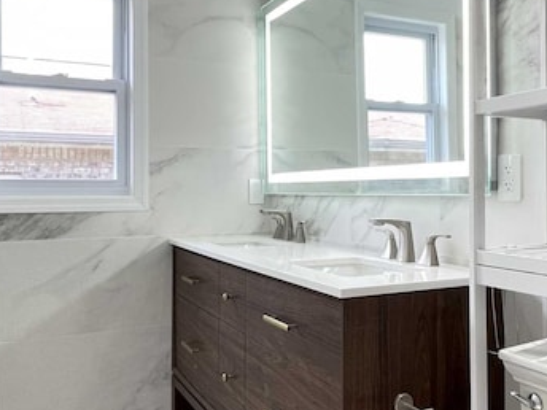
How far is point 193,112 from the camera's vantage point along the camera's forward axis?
9.26 feet

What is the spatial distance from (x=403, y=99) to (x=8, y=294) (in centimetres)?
173

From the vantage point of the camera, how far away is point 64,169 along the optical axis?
2.72 m

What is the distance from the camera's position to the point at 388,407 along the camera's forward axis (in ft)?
4.62

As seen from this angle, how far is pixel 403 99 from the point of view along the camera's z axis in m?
1.97

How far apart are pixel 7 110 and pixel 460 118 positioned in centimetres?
188

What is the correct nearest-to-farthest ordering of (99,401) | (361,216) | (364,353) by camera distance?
(364,353) < (361,216) < (99,401)

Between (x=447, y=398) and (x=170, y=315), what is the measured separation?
1.60 metres

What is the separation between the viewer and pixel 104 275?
2688 mm

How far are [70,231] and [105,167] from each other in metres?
0.33

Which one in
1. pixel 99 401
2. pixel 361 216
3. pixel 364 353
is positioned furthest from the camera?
pixel 99 401

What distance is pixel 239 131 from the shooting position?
2926 millimetres

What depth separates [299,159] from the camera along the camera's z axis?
2626 mm

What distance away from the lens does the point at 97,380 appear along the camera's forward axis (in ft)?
8.83

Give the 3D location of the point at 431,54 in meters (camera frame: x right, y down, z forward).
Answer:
(0.48, -0.46, 1.81)

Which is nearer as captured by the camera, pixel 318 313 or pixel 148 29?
pixel 318 313

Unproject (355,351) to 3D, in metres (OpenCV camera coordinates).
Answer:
(0.19, 0.33, 1.37)

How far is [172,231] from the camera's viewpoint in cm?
280

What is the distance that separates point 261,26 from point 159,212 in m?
1.01

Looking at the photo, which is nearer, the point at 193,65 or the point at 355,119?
the point at 355,119

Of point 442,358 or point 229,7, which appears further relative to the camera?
point 229,7

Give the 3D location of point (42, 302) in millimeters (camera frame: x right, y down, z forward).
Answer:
(-923, 391, 2604)

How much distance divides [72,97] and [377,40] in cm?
139
